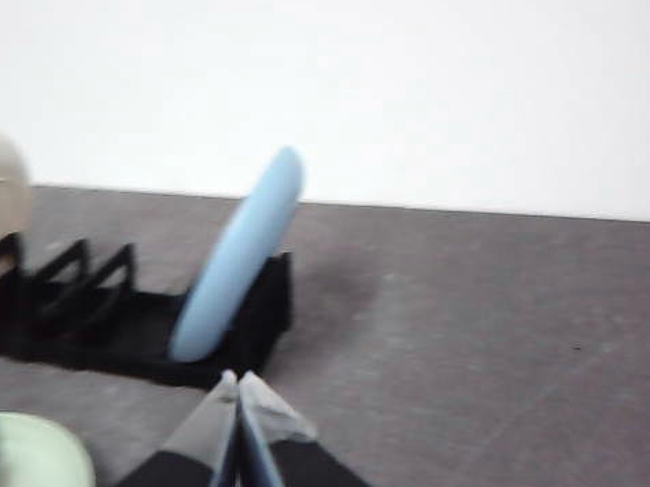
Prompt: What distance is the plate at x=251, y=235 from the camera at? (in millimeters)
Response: 416 millimeters

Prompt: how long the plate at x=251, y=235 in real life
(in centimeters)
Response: 17.8 centimeters

